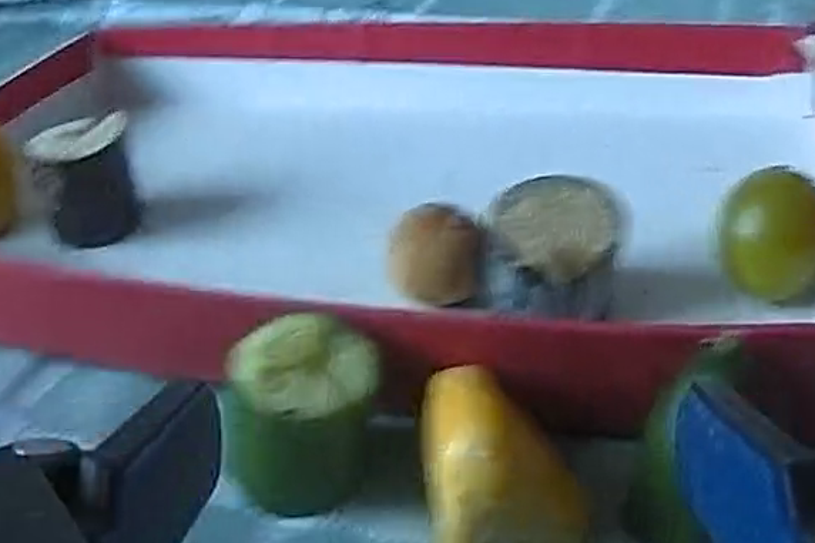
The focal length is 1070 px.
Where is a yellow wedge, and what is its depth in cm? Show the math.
Pixel: (493, 486)
Endpoints: (423, 486), (570, 467)
Size in the image = √((570 - 423)² + (486 - 467)²) = 148 px
True size ≈ 2.9 cm
Distance = focal length · true size / size in the image = 1070 · 2.9 / 148 = 21.0 cm
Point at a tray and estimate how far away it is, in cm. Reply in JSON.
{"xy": [436, 342], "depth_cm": 23.6}
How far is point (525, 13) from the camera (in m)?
0.530
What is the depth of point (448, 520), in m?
0.197
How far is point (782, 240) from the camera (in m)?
0.266
